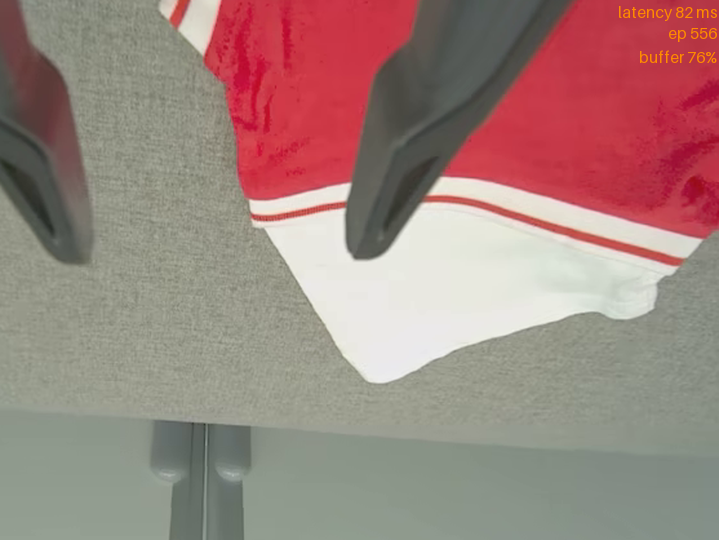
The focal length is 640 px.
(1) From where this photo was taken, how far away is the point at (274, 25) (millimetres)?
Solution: It's about 189 mm away.
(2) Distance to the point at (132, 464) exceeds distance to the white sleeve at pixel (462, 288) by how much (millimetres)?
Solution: by 296 mm
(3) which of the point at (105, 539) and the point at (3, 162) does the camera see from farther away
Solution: The point at (105, 539) is the more distant one.
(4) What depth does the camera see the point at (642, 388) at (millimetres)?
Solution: Maybe 362 mm.
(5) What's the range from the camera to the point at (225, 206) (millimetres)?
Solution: Roughly 236 mm.
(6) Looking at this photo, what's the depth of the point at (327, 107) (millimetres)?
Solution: Maybe 213 mm.
